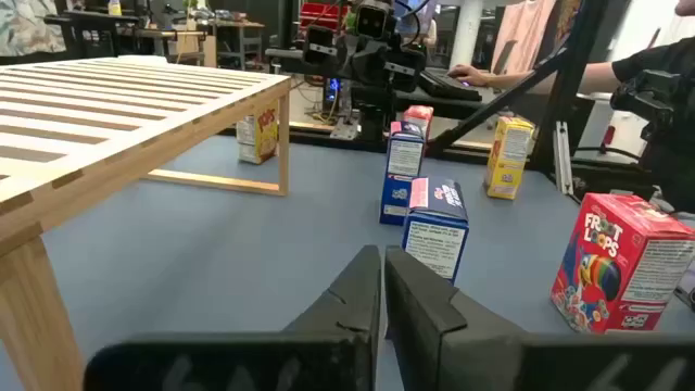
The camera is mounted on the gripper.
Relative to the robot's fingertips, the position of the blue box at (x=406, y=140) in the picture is higher.
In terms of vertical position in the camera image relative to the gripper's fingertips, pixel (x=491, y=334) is further down.
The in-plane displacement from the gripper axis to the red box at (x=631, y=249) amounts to 199 mm to the right and 69 mm down.
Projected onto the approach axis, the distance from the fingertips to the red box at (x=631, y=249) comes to 136 mm.
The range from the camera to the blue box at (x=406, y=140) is 418 mm.
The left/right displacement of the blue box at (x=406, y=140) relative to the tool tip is 55 mm to the right.
